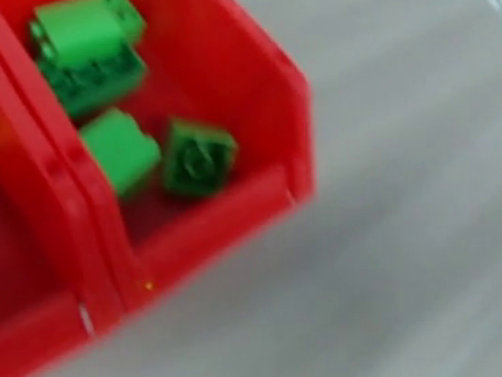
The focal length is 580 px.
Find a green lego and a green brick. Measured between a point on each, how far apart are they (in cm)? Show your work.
Green lego: pixel (126, 153), depth: about 26.8 cm
Green brick: pixel (81, 30), depth: about 28.4 cm
Difference in the image plane: about 6.9 cm
Depth difference = 28.4 - 26.8 = 1.6 cm
Distance = sqrt(difference in the image plane^2 + depth difference^2) = sqrt(6.9^2 + 1.6^2) = 7.1 cm
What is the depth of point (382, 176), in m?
0.356
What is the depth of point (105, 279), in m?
0.222
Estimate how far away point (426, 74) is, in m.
0.419
